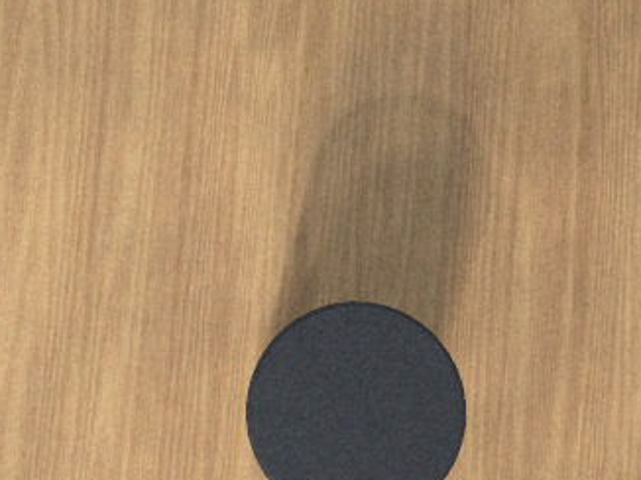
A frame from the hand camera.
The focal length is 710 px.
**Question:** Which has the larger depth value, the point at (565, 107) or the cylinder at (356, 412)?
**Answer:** the point at (565, 107)

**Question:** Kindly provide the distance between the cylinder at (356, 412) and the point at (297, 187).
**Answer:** around 8.1 centimeters

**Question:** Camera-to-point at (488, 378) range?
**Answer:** around 20.4 centimeters

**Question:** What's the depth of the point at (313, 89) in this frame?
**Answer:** around 21.9 centimeters

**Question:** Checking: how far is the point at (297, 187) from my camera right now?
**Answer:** around 21.2 centimeters

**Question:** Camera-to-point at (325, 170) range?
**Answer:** around 21.4 centimeters

